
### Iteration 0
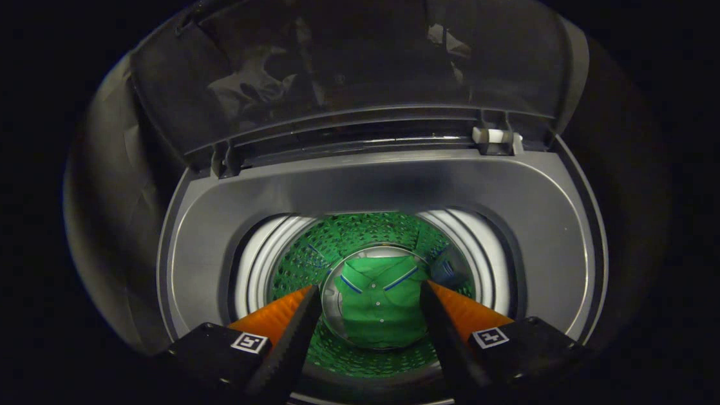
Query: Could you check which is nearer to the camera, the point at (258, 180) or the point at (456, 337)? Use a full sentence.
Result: Of the point at (258, 180) and the point at (456, 337), the shallower in depth is the point at (456, 337).
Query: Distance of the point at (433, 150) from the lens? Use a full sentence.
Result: The point at (433, 150) lies at roughly 12.1 centimetres from the camera.
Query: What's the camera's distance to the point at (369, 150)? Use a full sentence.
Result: Looking through the camera, the point at (369, 150) is about 13.0 centimetres away.
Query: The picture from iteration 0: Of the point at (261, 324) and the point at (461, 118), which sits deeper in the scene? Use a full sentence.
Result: Of the point at (261, 324) and the point at (461, 118), the one with the larger depth is the point at (461, 118).

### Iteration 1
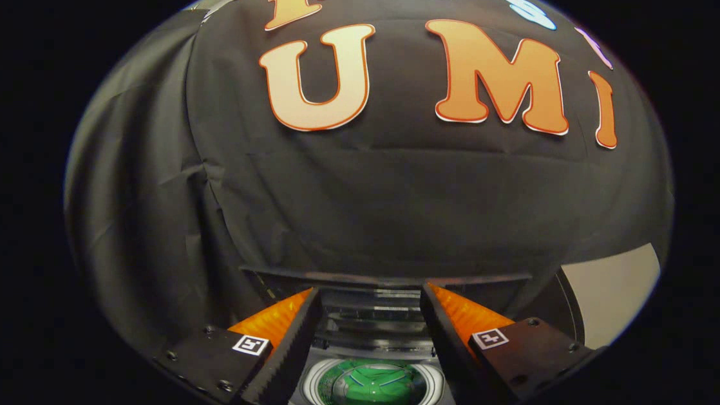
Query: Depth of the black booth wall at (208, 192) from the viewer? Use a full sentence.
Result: The camera is separated from the black booth wall at (208, 192) by 53.3 centimetres.
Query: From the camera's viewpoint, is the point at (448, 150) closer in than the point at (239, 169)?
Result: Yes.
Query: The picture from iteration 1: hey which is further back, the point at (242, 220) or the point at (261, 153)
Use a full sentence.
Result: Between the point at (242, 220) and the point at (261, 153), the more distant from the lens is the point at (242, 220).
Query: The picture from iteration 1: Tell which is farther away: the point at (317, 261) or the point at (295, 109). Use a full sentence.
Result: Between the point at (317, 261) and the point at (295, 109), the one lying at greater depth is the point at (317, 261).
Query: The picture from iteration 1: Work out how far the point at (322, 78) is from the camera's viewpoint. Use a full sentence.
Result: The z-distance from the camera to the point at (322, 78) is 38.4 centimetres.
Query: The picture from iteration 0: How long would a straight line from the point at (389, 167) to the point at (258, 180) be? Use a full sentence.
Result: The distance separating the point at (389, 167) and the point at (258, 180) is roughly 9.3 centimetres.
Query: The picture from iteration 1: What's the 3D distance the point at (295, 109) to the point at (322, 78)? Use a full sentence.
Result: The actual distance between the point at (295, 109) and the point at (322, 78) is close to 10.9 centimetres.
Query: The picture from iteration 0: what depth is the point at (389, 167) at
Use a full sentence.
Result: The z-distance from the camera to the point at (389, 167) is 12.4 centimetres.
